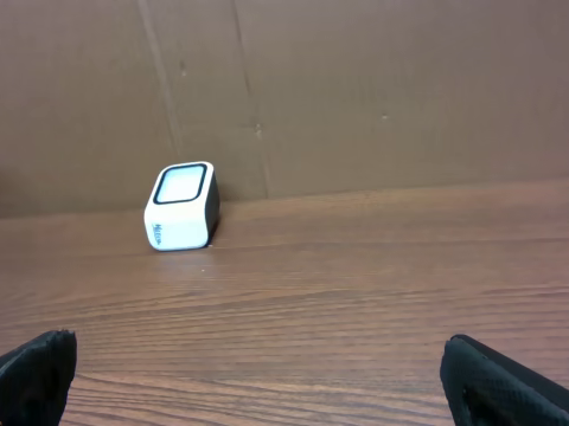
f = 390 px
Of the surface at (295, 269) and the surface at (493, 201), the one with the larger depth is the surface at (493, 201).
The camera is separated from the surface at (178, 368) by 0.336 m.
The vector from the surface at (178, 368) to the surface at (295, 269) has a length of 0.173 m.
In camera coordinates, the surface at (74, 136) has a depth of 0.672 m.
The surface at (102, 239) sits 0.601 m from the camera.
